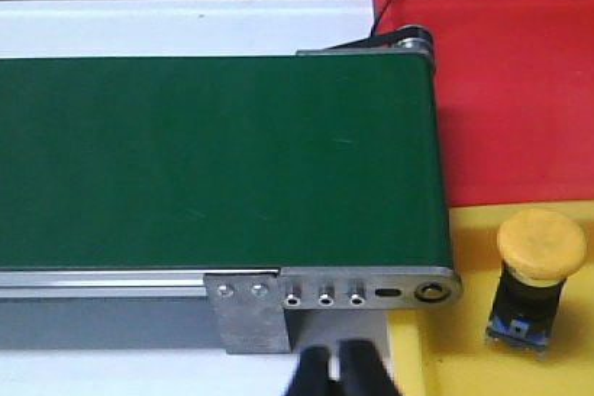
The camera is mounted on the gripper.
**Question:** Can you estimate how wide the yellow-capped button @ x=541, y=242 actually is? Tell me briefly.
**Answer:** The yellow-capped button @ x=541, y=242 has a width of 3.7 centimeters.

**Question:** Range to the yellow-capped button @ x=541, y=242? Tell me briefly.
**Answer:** From the viewpoint of this photo, the yellow-capped button @ x=541, y=242 is 30.8 centimeters away.

